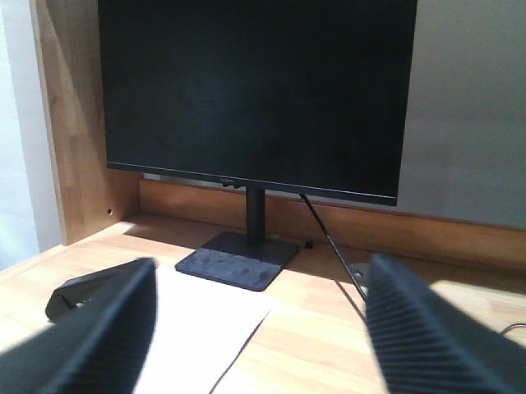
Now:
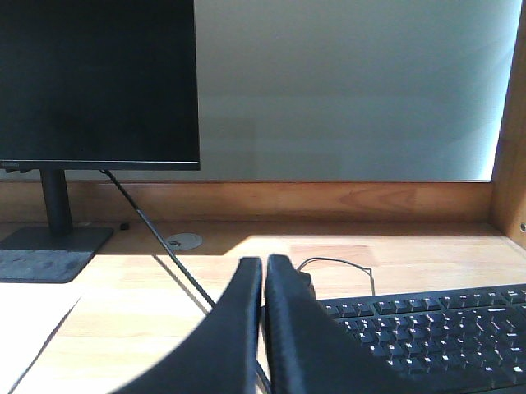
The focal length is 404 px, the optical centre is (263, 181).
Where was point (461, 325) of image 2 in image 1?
out of view
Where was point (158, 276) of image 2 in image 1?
[340, 304]
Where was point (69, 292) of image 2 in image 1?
[261, 302]
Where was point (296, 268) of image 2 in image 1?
[498, 331]
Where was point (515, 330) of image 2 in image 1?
out of view
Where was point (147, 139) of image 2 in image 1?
[346, 169]
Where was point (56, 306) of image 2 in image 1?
[250, 313]
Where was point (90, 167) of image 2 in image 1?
[291, 190]
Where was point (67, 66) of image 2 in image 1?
[284, 99]
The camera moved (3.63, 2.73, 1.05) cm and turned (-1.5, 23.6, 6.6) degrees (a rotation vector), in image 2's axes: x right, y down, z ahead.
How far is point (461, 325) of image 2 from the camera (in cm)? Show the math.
In image 1: out of view, so can't triangulate
Depth ≈ 44.6 cm
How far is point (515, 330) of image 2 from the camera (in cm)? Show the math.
In image 1: out of view, so can't triangulate
Depth ≈ 43.5 cm
